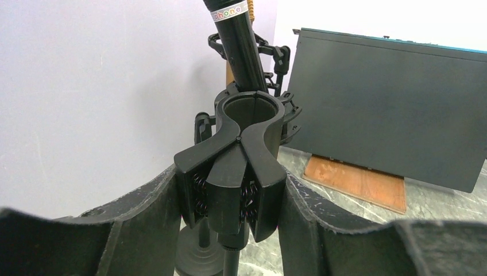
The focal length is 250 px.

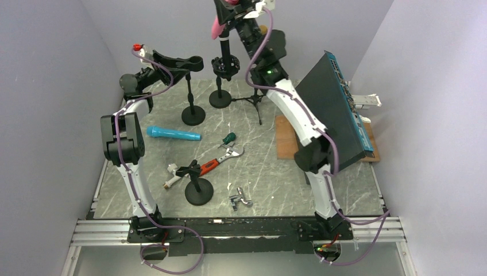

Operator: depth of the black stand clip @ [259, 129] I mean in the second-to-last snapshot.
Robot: Its depth is about 14.6 cm.
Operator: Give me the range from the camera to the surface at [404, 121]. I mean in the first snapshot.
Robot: 55.1 cm from the camera.
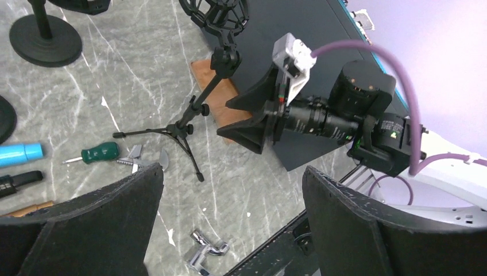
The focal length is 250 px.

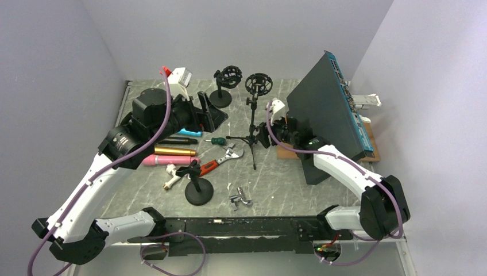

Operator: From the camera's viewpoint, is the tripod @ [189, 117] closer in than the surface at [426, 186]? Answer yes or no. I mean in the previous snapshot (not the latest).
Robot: Yes
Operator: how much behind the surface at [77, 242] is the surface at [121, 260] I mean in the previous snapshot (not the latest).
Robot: I'd say 2.6 cm.
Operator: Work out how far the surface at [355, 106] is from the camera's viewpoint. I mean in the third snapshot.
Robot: Roughly 32.1 cm.
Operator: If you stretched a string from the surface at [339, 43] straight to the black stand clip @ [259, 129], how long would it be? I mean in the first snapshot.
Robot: Around 52.0 cm, point to point.
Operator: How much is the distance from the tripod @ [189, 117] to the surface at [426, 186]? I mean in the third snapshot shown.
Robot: ~69.8 cm
